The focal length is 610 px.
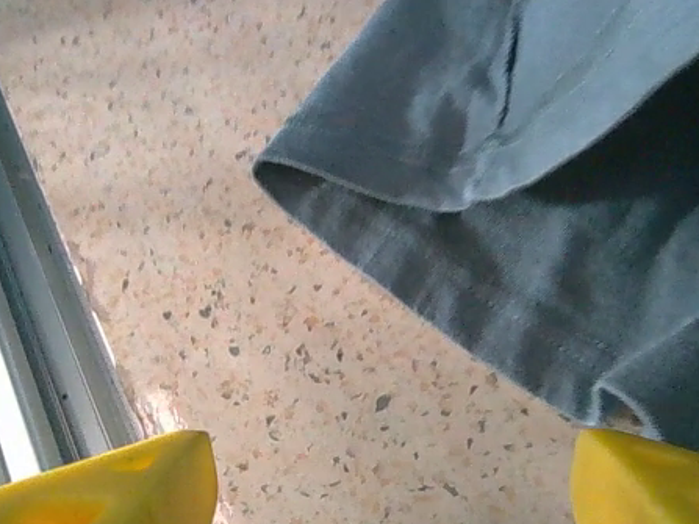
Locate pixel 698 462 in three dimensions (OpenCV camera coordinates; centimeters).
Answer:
(4.4, 2.5, 7.6)

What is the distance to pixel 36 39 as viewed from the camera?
0.861ft

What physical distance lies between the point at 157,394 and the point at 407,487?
0.078m

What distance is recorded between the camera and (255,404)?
17.6 cm

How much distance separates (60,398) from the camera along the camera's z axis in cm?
19.1

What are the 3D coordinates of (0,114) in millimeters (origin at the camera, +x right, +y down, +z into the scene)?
(-139, -59, 248)

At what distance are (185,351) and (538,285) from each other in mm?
106

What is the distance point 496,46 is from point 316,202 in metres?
0.075

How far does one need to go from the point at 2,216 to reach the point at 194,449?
0.177 metres

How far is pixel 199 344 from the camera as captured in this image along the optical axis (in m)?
0.187

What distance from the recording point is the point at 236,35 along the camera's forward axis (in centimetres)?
23.9

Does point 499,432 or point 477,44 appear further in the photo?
point 477,44

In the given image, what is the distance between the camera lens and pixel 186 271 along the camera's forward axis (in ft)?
0.652

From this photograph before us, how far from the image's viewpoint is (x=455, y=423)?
16.2cm

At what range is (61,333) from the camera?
19.9cm

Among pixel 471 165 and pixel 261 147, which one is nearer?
pixel 471 165

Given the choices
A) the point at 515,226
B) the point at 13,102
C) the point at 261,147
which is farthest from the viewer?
the point at 13,102

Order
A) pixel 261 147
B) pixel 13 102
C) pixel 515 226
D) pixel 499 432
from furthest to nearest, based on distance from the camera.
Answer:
1. pixel 13 102
2. pixel 261 147
3. pixel 515 226
4. pixel 499 432

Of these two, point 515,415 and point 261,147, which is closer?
point 515,415

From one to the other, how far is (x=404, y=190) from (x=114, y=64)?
0.459 feet

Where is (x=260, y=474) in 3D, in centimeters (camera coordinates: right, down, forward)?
(-2.4, 5.7, 16.8)

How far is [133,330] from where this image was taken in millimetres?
194

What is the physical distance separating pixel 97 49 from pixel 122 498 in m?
0.227
